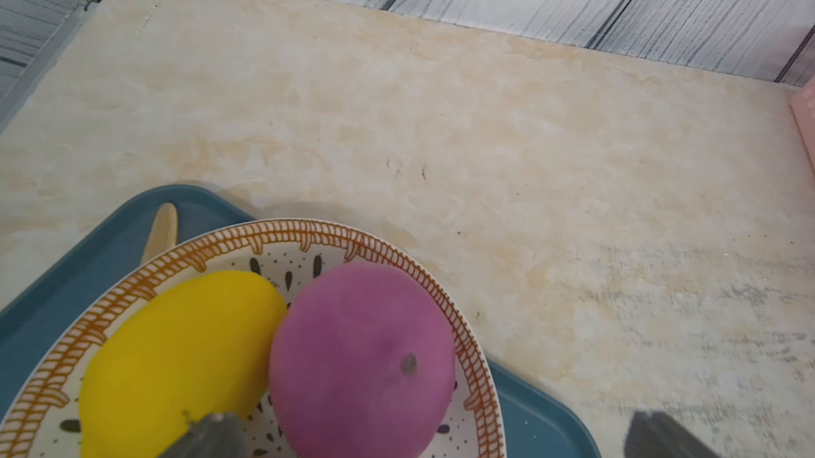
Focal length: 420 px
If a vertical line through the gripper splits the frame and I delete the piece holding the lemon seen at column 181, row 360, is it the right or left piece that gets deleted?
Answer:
left
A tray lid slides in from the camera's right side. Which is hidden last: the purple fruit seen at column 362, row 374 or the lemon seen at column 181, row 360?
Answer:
the lemon
